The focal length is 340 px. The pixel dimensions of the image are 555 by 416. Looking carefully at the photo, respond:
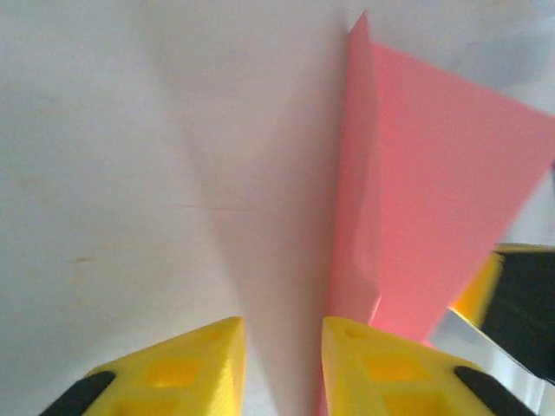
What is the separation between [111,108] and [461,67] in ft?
0.62

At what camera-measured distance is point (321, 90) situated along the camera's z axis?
128 mm

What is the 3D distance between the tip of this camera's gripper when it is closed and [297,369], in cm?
6.6

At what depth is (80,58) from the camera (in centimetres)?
7.9

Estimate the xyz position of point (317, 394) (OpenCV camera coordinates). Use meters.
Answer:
(0.019, 0.089, 0.161)

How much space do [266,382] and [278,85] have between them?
11.5cm

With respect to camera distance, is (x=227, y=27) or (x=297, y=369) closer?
(x=227, y=27)

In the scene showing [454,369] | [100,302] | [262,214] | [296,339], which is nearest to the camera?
[454,369]

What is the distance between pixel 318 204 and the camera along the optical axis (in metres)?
0.14

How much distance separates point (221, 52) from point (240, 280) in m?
0.07

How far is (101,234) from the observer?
89 mm

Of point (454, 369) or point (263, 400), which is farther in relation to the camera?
point (263, 400)

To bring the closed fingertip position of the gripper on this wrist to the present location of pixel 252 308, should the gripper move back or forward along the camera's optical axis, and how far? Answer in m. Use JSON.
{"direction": "forward", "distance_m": 0.032}

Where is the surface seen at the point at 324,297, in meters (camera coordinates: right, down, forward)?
(0.021, 0.040, 0.151)

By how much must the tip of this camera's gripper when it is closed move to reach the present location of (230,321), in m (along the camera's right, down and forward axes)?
(-0.014, -0.006, -0.007)

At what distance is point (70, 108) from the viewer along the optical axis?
0.261 ft

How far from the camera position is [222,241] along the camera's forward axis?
0.11 m

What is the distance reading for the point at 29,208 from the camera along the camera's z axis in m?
0.08

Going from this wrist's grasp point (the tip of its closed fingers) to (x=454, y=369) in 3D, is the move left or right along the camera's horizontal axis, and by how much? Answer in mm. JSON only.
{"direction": "right", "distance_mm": 31}

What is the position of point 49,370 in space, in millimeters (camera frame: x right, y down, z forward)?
(-58, 42, 86)

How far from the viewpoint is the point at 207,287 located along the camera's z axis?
0.367 feet

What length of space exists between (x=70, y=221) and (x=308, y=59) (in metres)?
0.09

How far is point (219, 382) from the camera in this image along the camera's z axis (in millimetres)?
61

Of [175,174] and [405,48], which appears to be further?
[405,48]

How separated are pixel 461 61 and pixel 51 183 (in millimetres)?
208

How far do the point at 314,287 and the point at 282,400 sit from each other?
0.167 ft

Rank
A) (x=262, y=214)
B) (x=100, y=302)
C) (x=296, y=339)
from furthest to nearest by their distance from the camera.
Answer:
1. (x=296, y=339)
2. (x=262, y=214)
3. (x=100, y=302)
